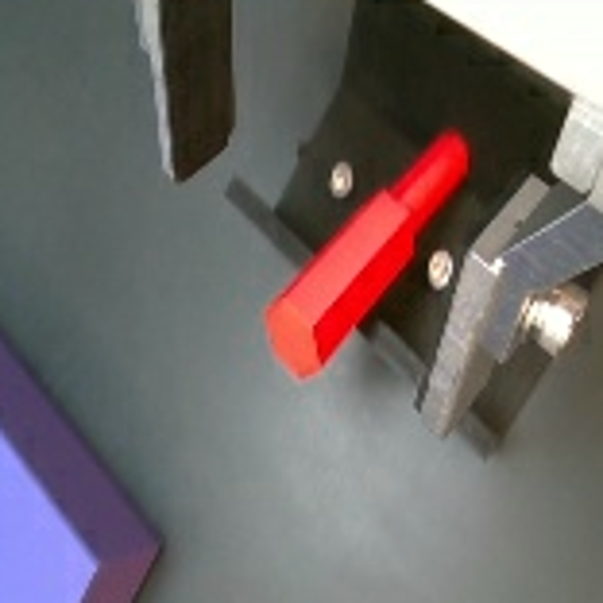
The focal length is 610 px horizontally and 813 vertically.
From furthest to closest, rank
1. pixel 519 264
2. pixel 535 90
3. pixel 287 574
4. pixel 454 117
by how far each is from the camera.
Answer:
pixel 287 574 → pixel 454 117 → pixel 535 90 → pixel 519 264

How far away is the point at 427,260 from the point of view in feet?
0.821

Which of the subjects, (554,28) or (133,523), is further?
(133,523)

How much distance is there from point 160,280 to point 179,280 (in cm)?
1.1

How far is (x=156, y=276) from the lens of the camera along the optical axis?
296 millimetres

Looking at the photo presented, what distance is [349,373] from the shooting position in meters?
0.261

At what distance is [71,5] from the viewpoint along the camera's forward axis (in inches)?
12.98

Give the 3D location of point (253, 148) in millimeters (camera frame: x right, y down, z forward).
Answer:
(-23, -53, 287)

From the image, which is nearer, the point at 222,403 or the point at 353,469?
the point at 353,469

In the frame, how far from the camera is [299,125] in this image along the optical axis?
0.282m

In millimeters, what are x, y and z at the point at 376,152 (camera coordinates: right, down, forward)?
(31, -46, 261)

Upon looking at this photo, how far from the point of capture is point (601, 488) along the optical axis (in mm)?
227

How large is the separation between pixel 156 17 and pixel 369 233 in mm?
86

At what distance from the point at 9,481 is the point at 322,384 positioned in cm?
13.7

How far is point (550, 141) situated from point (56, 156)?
0.793 feet

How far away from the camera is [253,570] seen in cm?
26.4

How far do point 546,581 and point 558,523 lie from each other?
17 millimetres

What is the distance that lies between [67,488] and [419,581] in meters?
0.152

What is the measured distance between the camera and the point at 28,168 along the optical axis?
32.8 centimetres

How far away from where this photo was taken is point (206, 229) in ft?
0.951

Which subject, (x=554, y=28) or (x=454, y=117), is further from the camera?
(x=454, y=117)

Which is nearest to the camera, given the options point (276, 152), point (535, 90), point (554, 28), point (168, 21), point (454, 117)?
point (554, 28)

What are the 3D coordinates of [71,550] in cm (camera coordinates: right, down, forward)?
(-9.2, 7.5, 23.2)
